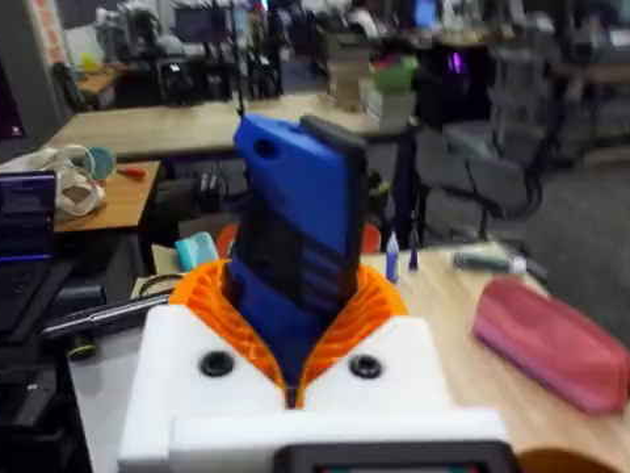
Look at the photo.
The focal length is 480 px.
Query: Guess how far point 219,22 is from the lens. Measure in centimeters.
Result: About 434.5 centimeters.
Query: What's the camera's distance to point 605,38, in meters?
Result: About 3.369 meters.
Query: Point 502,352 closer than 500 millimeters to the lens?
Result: No.
